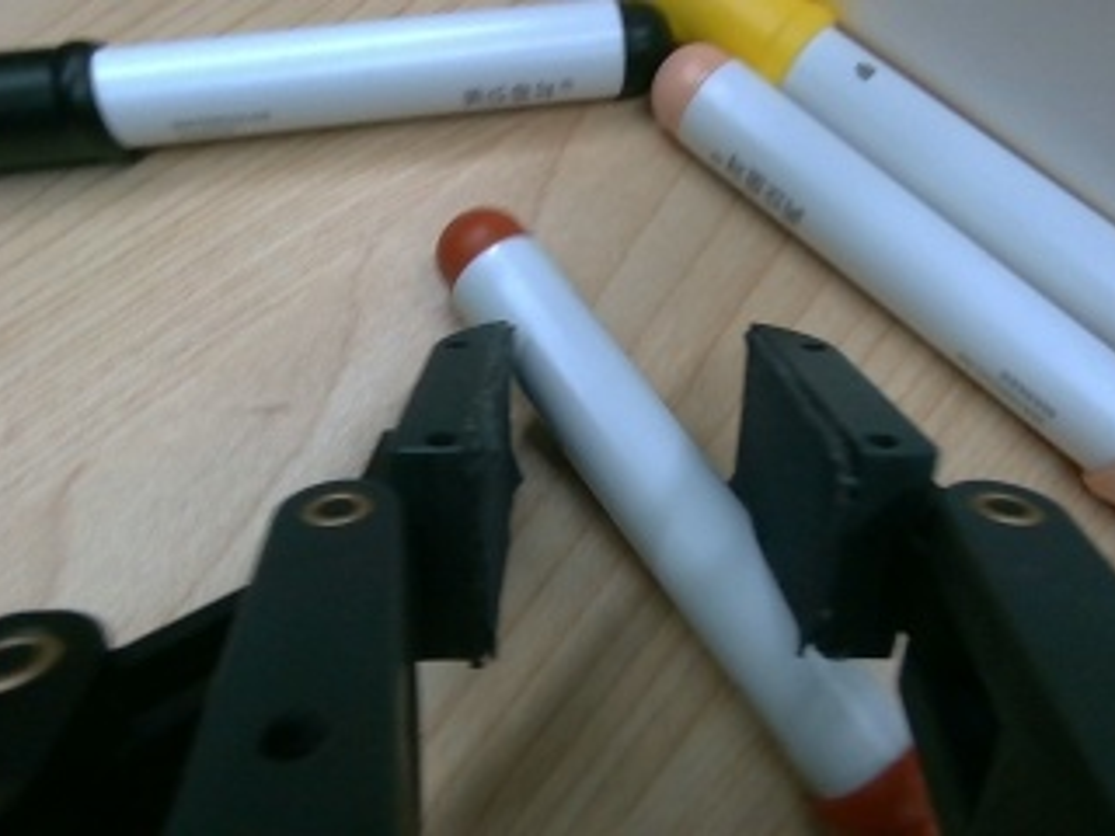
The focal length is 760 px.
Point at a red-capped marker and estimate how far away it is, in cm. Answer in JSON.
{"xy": [635, 475], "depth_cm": 9.9}
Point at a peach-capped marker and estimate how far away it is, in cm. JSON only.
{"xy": [963, 304], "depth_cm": 10.7}
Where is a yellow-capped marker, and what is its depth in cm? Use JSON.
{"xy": [1043, 228], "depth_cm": 11.1}
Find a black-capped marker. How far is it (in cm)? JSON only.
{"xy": [242, 78], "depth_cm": 11.5}
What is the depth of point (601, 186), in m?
0.127
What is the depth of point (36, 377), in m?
0.112
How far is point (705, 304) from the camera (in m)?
0.120
